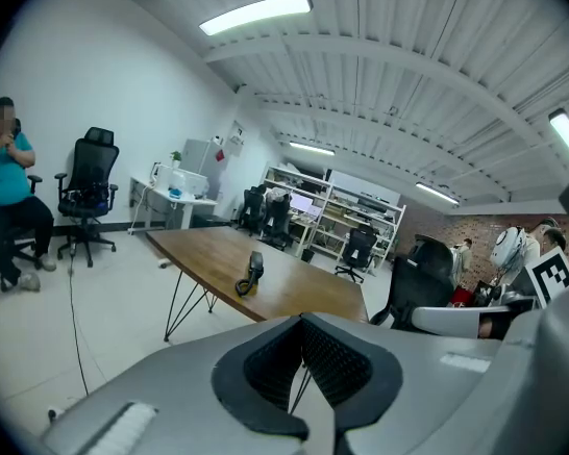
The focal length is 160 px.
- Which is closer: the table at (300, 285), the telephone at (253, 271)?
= telephone
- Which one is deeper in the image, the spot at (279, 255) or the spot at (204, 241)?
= spot at (279, 255)
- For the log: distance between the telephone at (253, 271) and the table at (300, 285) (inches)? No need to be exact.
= 8
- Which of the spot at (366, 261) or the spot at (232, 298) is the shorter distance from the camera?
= spot at (232, 298)
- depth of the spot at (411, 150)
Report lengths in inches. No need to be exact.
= 88
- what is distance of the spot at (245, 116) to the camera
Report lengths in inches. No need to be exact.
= 100
